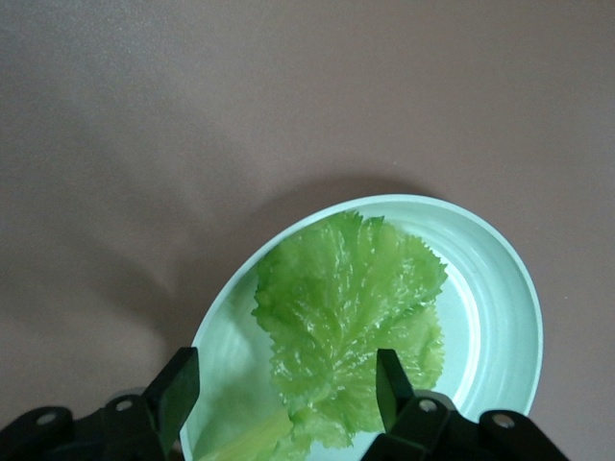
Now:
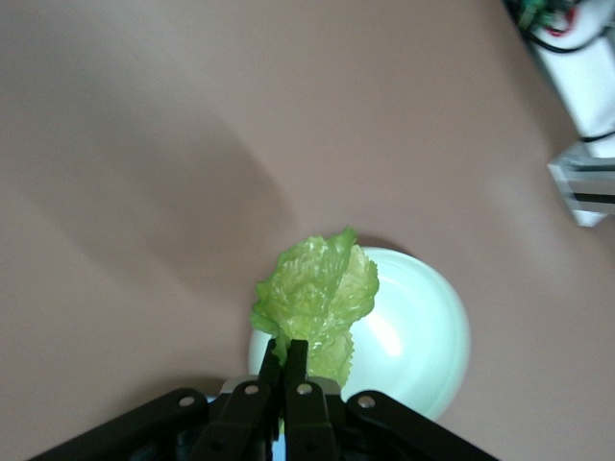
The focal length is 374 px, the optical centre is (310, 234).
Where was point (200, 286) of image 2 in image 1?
[91, 263]
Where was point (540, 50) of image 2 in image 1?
out of view
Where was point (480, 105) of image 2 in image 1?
out of view
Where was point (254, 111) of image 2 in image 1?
out of view
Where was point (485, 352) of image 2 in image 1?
[561, 380]
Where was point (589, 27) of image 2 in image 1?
out of view
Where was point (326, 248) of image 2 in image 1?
moved
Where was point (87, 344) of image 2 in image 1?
out of view
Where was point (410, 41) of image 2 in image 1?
out of view
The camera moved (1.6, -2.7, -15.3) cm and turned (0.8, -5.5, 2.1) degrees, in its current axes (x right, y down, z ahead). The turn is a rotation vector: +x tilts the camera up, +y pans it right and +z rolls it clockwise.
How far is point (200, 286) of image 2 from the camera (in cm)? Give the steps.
Same point in image 1: (91, 263)
Lens distortion: small
Corrected for the turn = (91, 263) rotated by (-0.8, 5.5, -2.1) degrees = (138, 274)
Shift in x = 138 − 200 = -62 px
Pixels from centre = 138 − 310 = -172 px
Depth = (focal length × move right − pixels from centre × move ahead) / shift = (374 × 1.6 − (-172) × (-15.3)) / (-62) = (598.4 − 2631.6) / (-62) = -2033.2 / (-62) = 32.8 cm
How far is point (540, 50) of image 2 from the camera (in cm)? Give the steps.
Same point in image 1: out of view, so can't triangulate
Depth ≈ 34.7 cm
